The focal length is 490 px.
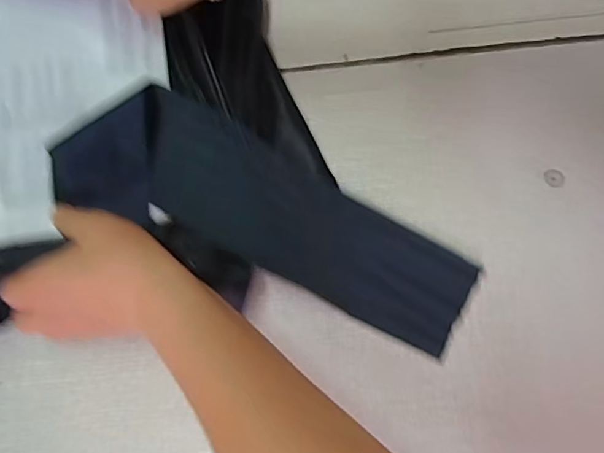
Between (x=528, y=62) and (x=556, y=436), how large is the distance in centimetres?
27.1

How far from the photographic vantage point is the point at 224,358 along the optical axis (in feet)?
0.78

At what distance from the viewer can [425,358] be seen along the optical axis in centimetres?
33.2

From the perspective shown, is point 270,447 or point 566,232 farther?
point 566,232

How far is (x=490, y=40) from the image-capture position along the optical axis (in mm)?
388

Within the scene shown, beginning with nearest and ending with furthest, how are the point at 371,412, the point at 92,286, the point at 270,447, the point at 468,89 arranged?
the point at 270,447
the point at 92,286
the point at 371,412
the point at 468,89

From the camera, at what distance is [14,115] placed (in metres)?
0.35

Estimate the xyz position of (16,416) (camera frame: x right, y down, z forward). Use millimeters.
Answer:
(-192, 128, 330)

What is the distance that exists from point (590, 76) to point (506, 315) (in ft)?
0.65

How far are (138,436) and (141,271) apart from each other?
0.14 m

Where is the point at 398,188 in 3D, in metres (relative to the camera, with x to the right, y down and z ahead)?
(0.071, -0.028, 0.360)

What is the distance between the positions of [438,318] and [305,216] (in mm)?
114

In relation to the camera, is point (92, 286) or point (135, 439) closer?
point (92, 286)

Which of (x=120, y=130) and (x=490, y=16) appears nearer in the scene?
(x=120, y=130)

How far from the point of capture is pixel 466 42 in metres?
0.39

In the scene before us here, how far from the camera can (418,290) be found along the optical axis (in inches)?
13.38

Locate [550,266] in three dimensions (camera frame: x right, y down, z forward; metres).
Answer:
(0.173, 0.028, 0.342)

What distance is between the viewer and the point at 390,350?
0.33 metres

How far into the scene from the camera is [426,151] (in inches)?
14.55

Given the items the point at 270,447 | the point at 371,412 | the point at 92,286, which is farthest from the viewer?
the point at 371,412

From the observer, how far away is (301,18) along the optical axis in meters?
0.39

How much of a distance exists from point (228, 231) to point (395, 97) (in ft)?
0.56

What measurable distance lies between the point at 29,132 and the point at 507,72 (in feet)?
1.17
